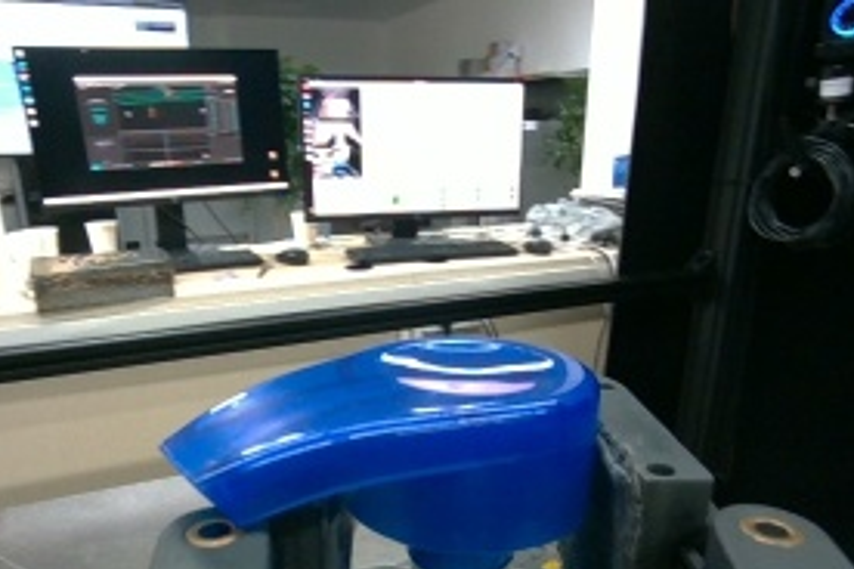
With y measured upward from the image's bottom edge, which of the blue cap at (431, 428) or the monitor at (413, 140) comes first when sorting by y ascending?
the blue cap
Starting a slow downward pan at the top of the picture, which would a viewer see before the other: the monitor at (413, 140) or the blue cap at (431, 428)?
the monitor
